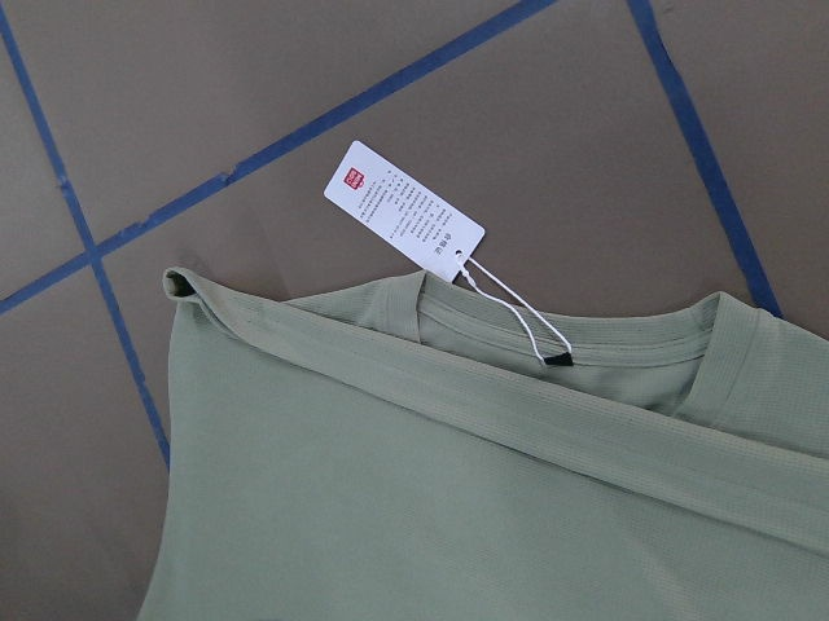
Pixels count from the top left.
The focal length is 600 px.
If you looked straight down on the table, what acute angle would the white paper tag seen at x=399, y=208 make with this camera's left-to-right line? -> 35 degrees
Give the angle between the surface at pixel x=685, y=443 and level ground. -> 1 degree
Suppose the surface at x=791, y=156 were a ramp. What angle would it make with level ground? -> 0 degrees
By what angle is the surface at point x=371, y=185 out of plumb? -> 89 degrees
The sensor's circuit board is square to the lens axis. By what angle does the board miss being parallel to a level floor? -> 18 degrees
